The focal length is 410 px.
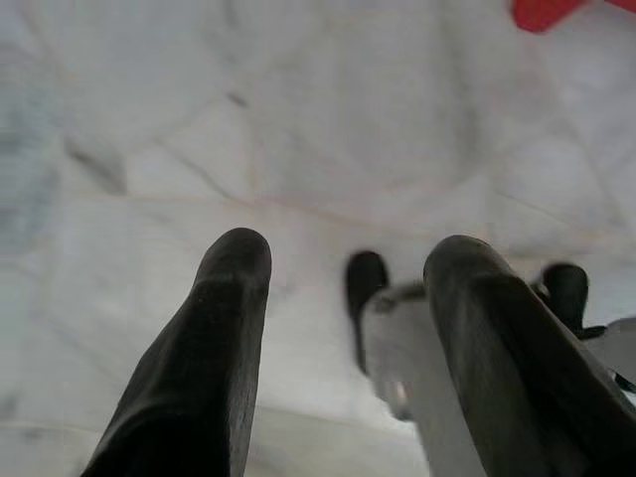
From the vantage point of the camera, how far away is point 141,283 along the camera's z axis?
2.141 feet

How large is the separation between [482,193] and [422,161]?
110mm

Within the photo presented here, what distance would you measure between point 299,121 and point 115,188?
1.043ft

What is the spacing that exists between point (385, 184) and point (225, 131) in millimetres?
271

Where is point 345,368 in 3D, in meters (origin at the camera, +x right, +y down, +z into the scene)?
(0.039, 0.208, 0.653)

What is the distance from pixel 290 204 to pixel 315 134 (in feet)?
0.388

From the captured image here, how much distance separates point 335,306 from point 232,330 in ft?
1.955

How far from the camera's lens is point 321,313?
65.0cm

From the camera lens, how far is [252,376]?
0.079m

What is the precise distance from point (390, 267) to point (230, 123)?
346 mm

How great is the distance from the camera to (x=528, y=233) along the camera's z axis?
653 millimetres

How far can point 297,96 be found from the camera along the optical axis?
64.3 cm

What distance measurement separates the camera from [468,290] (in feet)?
0.251

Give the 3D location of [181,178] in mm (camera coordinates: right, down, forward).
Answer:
(-225, -99, 648)

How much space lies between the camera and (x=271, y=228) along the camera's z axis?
2.134ft

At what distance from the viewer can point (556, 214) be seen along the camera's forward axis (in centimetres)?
65.3

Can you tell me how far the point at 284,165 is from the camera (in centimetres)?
64.7

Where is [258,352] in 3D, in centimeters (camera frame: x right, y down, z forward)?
(-1.4, 2.5, 9.1)
